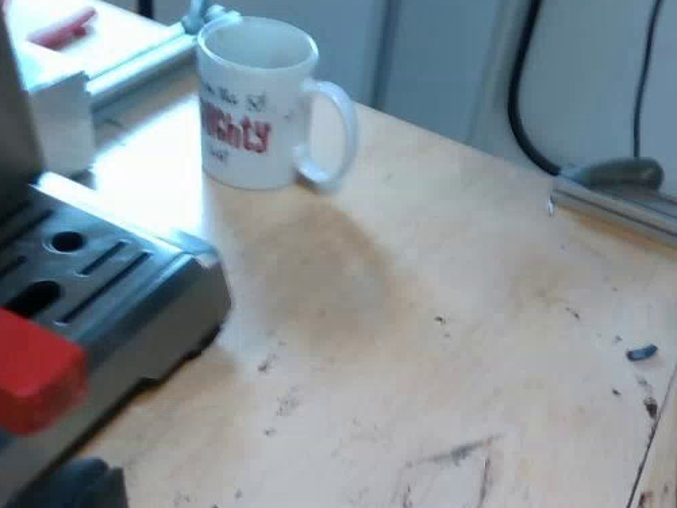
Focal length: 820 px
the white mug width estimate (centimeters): 10.4
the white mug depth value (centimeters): 54.8
